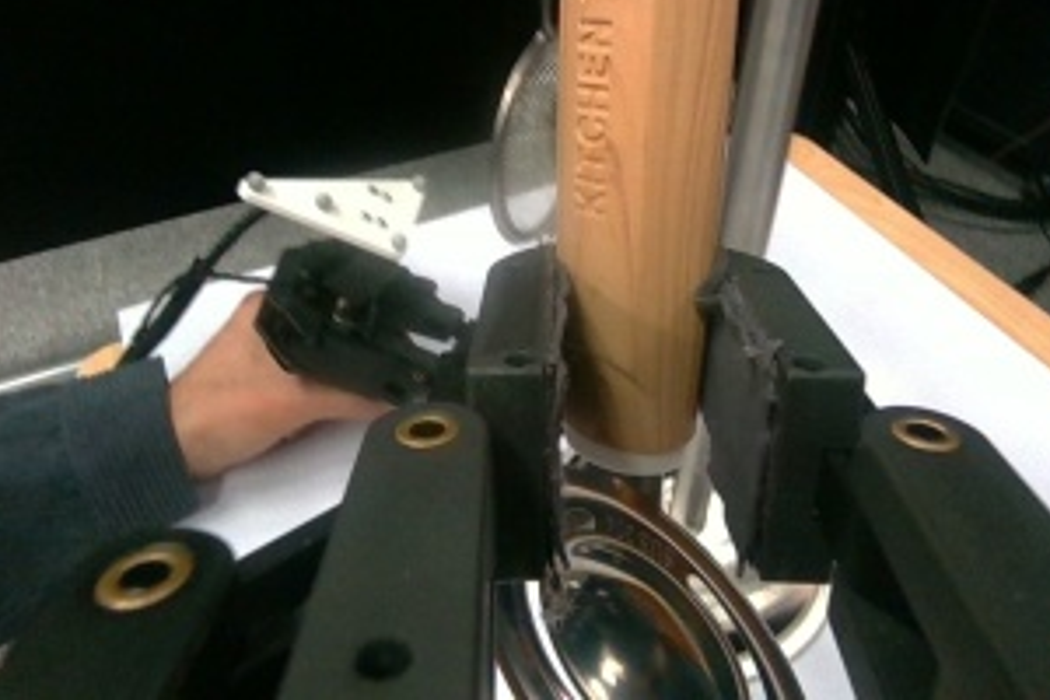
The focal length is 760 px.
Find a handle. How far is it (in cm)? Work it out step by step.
Position in the image: (638, 159)
Edges: (559, 151), (723, 158)
Size in the image = √((723 - 559)² + (158 - 151)²) = 164 px
Physical size ≈ 2.0 cm
Depth = focal length · physical size / size in the image = 760 · 2.0 / 164 = 9.3 cm
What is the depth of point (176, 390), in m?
0.372
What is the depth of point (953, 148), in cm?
168.1
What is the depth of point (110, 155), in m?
1.188
